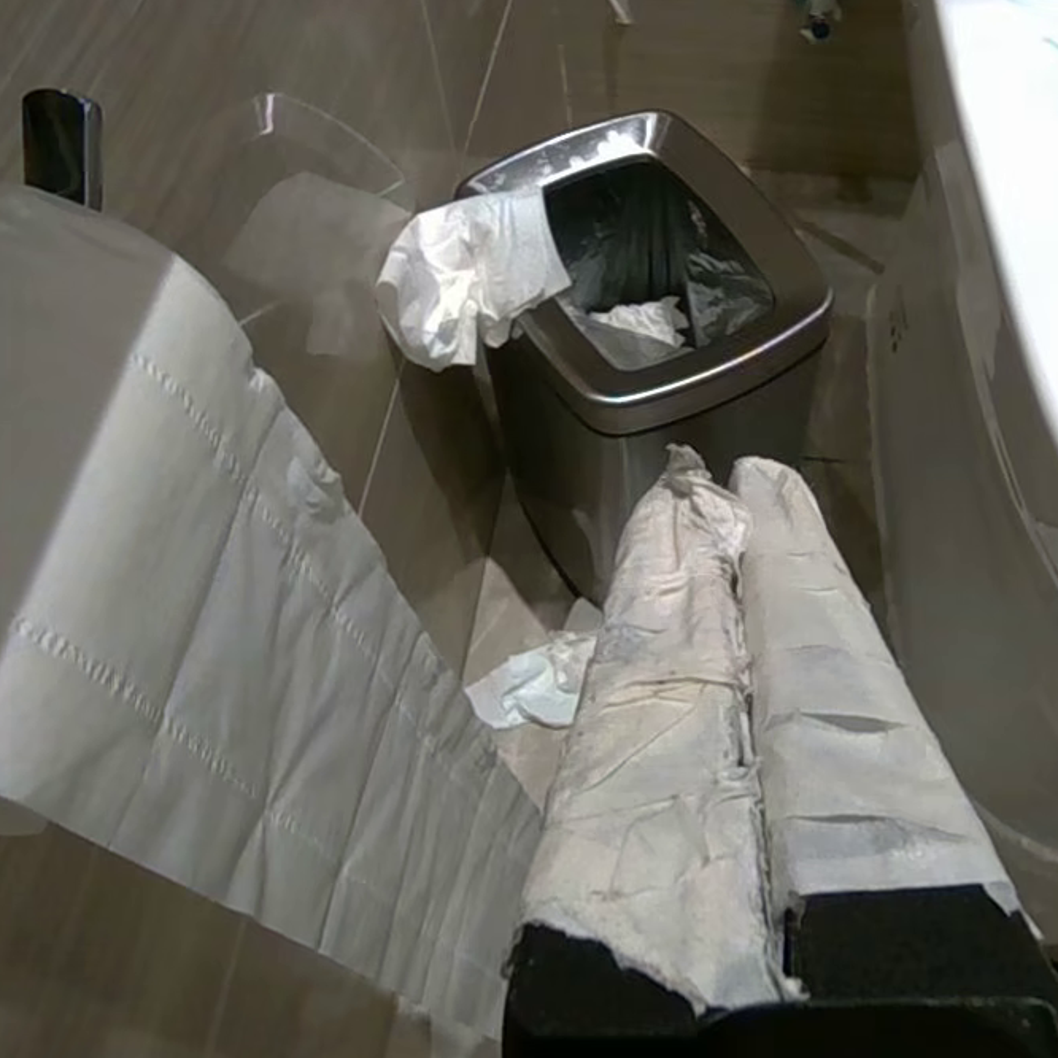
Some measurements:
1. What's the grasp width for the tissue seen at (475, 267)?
Best guess: 4 inches.
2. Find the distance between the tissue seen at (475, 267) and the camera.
It's 24 inches away.
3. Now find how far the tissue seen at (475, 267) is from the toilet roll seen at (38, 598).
~19 inches
